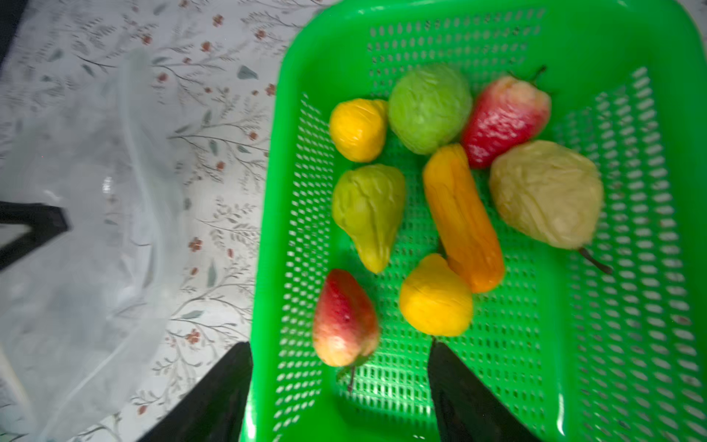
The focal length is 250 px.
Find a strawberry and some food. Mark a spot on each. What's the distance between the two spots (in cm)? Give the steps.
Strawberry: at (344, 317), depth ≈ 19.2 cm
Food: at (461, 218), depth ≈ 20.1 cm
Difference in the image plane ≈ 11.9 cm
Depth difference = 20.1 - 19.2 = 0.9 cm
Straight-line distance = √(difference in the image plane² + depth difference²) = √(11.9² + 0.9²) = 11.9 cm
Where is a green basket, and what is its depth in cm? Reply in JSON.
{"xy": [630, 305], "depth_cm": 16.1}
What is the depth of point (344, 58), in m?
0.220
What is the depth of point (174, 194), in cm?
31.1
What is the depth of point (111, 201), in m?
0.328
